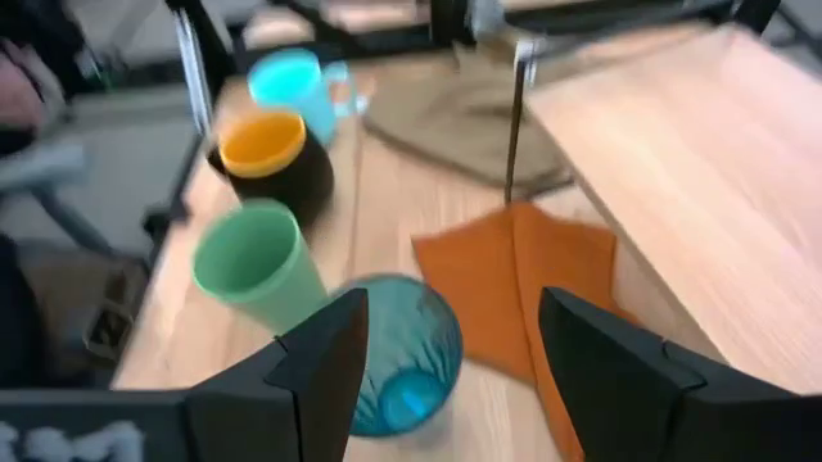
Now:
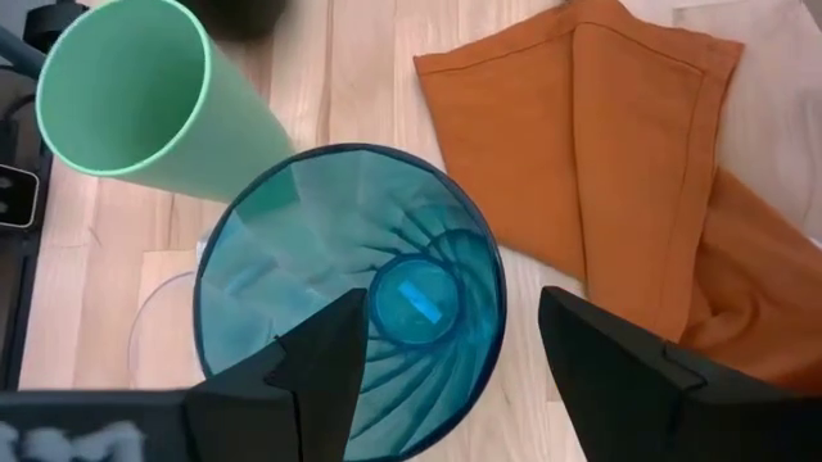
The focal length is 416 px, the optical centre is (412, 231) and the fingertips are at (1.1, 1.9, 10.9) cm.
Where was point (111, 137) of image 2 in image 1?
[227, 277]
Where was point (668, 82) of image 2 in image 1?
[575, 253]
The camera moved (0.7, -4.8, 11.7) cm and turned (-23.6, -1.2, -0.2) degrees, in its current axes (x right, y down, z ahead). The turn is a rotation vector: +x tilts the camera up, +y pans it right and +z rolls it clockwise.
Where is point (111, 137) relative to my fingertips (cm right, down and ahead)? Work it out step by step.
Same point in image 1: (227, 277)
Lens distortion: small
With the camera's turn undone = (227, 277) rotated by (23.6, 1.2, 0.2) degrees = (230, 101)
Shift in x = 230 − 111 = 119 px
Pixels from centre = 230 − 412 = -182 px
Depth = (focal length × move right − pixels from centre × move ahead) ÷ shift = (416 × 0.7 − (-182) × 11.7) ÷ 119 = (291.2 − (-2129.4)) ÷ 119 = 2420.6 ÷ 119 = 20.3 cm
Right of the camera ≈ -14.9 cm
Down from the camera ≈ -4.6 cm
Offset = (right, down, depth) − fingertips = (-14.9, -4.6, 20.3) − (1.1, 1.9, 10.9) = (-16.0, -6.5, 9.4) cm
Would the fingertips close on that exact spot? no
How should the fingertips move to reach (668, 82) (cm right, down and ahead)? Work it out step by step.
Same point in image 1: (575, 253)
Lens distortion: small
With the camera's turn undone = (575, 253) rotated by (23.6, 1.2, 0.2) degrees = (597, 75)
Shift in x = 597 − 668 = -71 px
Pixels from centre = 597 − 412 = 185 px
Depth = (focal length × move right − pixels from centre × move ahead) ÷ shift = (416 × 0.7 − 185 × 11.7) ÷ (-71) = (291.2 − 2164.5) ÷ (-71) = -1873.3 ÷ (-71) = 26.4 cm
Right of the camera ≈ 16.5 cm
Down from the camera ≈ -9.5 cm
Offset = (right, down, depth) − fingertips = (16.5, -9.5, 26.4) − (1.1, 1.9, 10.9) = (15.4, -11.4, 15.5) cm
Would the fingertips close on that exact spot? no
